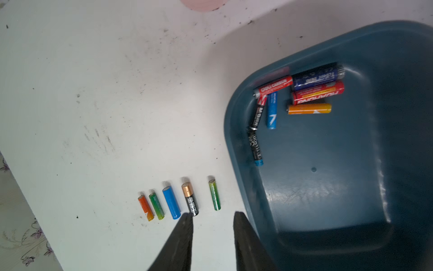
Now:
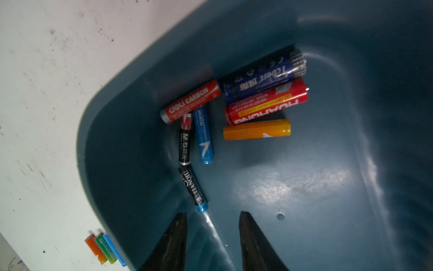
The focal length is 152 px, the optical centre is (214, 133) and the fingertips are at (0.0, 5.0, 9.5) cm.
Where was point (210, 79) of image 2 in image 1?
[287, 74]
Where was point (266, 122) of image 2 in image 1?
[316, 104]
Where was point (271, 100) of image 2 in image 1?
[323, 90]
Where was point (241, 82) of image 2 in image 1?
[307, 78]
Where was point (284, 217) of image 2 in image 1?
[316, 170]
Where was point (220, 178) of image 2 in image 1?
[276, 141]
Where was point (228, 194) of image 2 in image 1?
[281, 152]
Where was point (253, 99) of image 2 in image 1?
[312, 89]
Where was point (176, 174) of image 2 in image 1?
[246, 137]
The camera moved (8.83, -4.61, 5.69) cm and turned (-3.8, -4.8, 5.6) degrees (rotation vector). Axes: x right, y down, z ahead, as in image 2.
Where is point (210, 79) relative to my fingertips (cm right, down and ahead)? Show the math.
Same point in image 1: (287, 74)
Lens distortion: small
With the camera's turn undone = (287, 74) rotated by (3.8, 4.8, -5.6) degrees = (299, 51)
Parallax in x = 299 - 210 = 89 px
Pixels from centre = 299 - 214 = 85 px
Depth = (focal length · move right - pixels from centre · move ahead) / parallax = (152 · 8.83 - 85 · 5.69) / 89 = (1342.16 - 483.65) / 89 = 858.51 / 89 = 9.6 cm
Right of the camera ≈ -0.3 cm
Down from the camera ≈ -3.2 cm
Offset = (right, down, depth) - fingertips = (-0.3, -3.2, 9.6) - (0.0, 5.0, 9.5) = (-0.3, -8.2, 0.1) cm
If I closed now, would that point be between the fingertips? no
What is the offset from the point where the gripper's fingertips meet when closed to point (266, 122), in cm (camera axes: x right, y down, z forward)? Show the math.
Same point in image 1: (316, 104)
Lens distortion: small
With the camera's turn undone = (316, 104) rotated by (3.8, 4.8, -5.6) degrees = (333, 80)
Parallax in x = 333 - 266 = 67 px
Pixels from centre = 333 - 214 = 119 px
Depth = (focal length · move right - pixels from centre · move ahead) / parallax = (152 · 8.83 - 119 · 5.69) / 67 = (1342.16 - 677.11) / 67 = 665.05 / 67 = 9.9 cm
Right of the camera = (x - centre x) · depth / focal length = (266 - 214) · 9.9 / 152 = 3.4 cm
Down from the camera = (y - centre y) · depth / focal length = (122 - 133) · 9.9 / 152 = -0.7 cm
Offset = (right, down, depth) - fingertips = (3.4, -0.7, 9.9) - (0.0, 5.0, 9.5) = (3.4, -5.7, 0.4) cm
If I closed now, would that point be between the fingertips? no
